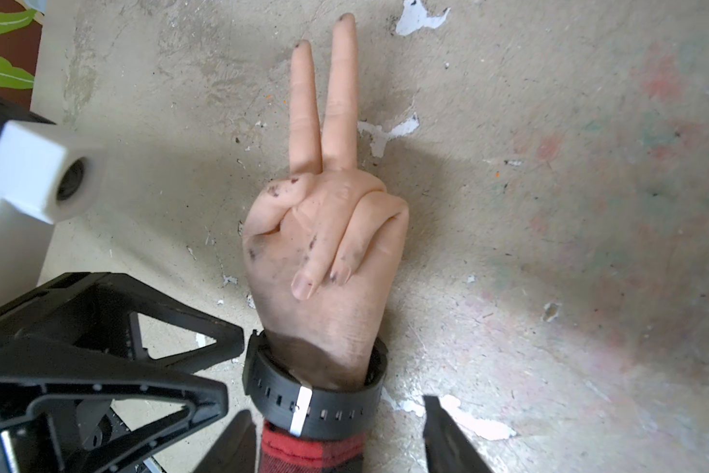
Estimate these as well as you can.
Prompt: In the direction the fingers point, how far is the black rubbery-strapped watch ahead of the jaws? Answer in a sentence.
Response: The along-axis distance from the fingertips to the black rubbery-strapped watch works out to 3.7 cm.

Prompt: Measure the sideways offset of the black rubbery-strapped watch from the jaws. Answer in a sentence.
Response: The left-right offset of the black rubbery-strapped watch with respect to the end effector is 0.8 cm to the left.

